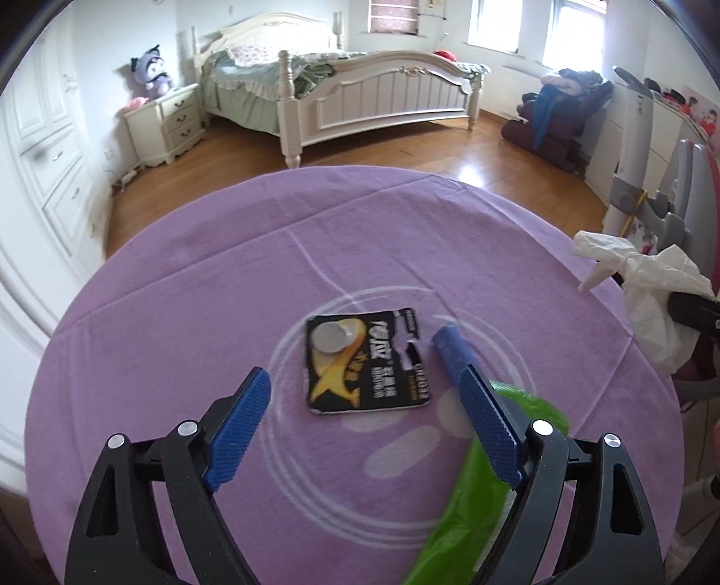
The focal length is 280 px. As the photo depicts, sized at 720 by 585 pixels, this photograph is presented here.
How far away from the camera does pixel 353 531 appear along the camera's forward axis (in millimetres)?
97

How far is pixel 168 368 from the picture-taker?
0.139 meters

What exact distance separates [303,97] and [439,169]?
0.889 m

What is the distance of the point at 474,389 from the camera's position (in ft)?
0.304

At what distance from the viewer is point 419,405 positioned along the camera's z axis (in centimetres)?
13.8

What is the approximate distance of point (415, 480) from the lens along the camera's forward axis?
11.4 cm

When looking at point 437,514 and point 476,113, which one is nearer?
point 437,514

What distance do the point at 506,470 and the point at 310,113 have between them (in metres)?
1.580

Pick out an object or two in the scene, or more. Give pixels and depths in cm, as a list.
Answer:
- bed (360, 94): 130.8 cm
- blue wrapper (452, 348): 14.6 cm
- purple cloth (225, 292): 17.6 cm
- green packet (477, 504): 9.8 cm
- nightstand (164, 121): 146.7 cm

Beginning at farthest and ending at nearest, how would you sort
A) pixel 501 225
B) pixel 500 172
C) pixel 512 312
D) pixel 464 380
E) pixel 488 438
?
1. pixel 500 172
2. pixel 501 225
3. pixel 512 312
4. pixel 464 380
5. pixel 488 438

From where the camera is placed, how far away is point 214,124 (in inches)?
86.03

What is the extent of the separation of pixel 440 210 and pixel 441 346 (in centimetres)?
13.7

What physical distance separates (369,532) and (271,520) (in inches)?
1.84

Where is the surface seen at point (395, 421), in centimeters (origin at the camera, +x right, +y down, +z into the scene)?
(1.7, 6.2, 13.3)

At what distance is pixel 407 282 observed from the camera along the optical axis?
188 mm

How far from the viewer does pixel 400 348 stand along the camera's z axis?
0.520 ft

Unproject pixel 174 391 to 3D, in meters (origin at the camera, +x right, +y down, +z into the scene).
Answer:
(-0.110, 0.054, 0.131)

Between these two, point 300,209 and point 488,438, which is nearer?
point 488,438
